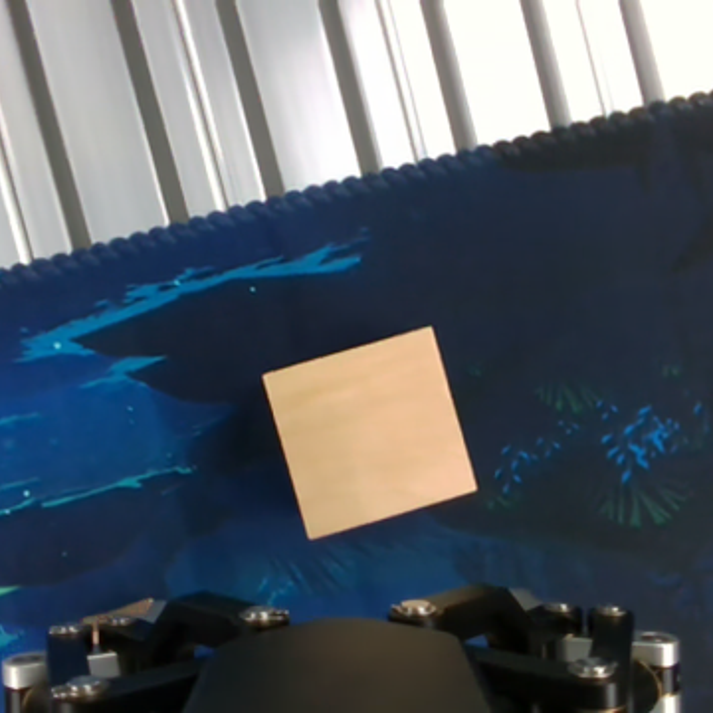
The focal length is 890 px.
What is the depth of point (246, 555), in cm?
36.3
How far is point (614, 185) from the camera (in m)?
0.370
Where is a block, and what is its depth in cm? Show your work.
Position in the image: (361, 403)
Edge pixels: (285, 457), (454, 409)
Apparent size = √((454 - 285)² + (457 - 409)²) = 176 px
Actual size ≈ 6.0 cm
Distance = focal length × actual size / apparent size = 890 × 6.0 / 176 = 30.3 cm
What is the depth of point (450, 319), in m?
0.367
